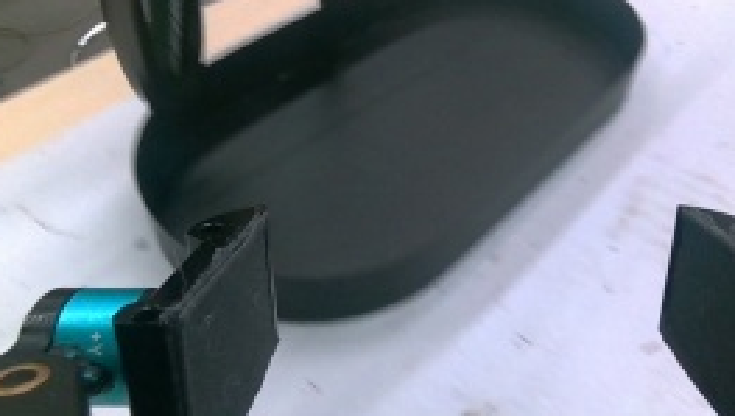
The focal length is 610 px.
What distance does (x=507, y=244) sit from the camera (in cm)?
26.6

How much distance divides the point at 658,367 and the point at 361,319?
0.117 metres

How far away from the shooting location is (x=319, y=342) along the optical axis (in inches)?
9.18

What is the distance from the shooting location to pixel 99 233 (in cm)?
27.2

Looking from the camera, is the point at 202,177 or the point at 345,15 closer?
the point at 202,177

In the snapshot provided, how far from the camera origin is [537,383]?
0.219 m

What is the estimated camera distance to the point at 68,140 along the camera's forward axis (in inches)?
12.40

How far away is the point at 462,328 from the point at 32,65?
149.1 centimetres

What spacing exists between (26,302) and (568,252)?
0.224 meters

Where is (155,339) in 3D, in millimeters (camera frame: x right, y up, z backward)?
(-25, -16, -73)

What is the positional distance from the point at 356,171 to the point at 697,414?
0.179 meters

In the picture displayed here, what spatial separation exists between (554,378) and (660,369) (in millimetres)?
42

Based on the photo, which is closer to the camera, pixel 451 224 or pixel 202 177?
pixel 451 224

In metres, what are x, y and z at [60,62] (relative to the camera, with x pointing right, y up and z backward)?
(-0.694, 0.328, -1.452)

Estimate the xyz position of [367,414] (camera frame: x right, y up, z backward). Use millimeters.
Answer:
(0, -73, -212)

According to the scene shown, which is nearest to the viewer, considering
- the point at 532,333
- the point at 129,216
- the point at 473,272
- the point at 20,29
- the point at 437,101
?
the point at 532,333

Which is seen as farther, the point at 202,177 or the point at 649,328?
the point at 202,177

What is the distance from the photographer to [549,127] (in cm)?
32.2

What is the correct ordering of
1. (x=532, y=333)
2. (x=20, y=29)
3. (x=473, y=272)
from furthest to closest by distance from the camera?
(x=20, y=29)
(x=473, y=272)
(x=532, y=333)

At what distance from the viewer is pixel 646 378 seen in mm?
219

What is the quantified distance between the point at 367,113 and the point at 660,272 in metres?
0.166

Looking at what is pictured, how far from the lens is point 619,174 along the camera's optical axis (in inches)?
11.71

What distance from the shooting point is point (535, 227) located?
27.3 centimetres
